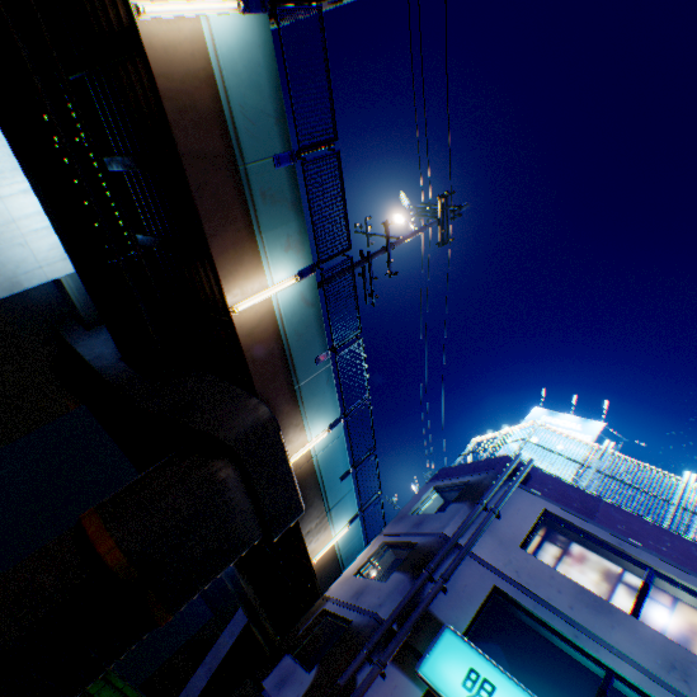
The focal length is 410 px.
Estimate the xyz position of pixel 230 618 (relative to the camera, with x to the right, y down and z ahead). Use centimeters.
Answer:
(-1103, 2518, 3600)

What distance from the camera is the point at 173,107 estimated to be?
6.96 m

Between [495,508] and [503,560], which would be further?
[495,508]

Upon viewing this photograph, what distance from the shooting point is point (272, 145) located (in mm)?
8503

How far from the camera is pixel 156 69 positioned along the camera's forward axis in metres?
6.63

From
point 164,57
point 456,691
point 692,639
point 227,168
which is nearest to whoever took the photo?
point 164,57

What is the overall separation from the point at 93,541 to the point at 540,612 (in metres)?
10.4

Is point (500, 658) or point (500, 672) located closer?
point (500, 672)

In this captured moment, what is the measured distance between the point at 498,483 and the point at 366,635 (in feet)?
19.5

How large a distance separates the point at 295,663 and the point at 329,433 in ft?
20.6

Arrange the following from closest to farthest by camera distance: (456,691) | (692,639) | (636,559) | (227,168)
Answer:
(227,168)
(456,691)
(692,639)
(636,559)

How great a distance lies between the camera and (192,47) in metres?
6.93

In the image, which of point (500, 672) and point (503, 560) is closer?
point (500, 672)

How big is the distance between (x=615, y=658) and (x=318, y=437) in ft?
28.5

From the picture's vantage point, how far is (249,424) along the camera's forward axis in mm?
9471

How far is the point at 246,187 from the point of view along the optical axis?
8.36m

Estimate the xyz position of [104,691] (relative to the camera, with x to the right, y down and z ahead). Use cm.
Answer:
(-1453, 2043, 2245)

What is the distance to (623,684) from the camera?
352 inches

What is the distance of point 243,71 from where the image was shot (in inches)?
301

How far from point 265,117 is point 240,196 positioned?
5.23ft

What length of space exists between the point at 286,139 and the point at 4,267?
34.6ft

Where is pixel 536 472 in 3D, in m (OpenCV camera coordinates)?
(6.09, 4.10, 13.43)

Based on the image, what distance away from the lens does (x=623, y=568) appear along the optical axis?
1122cm
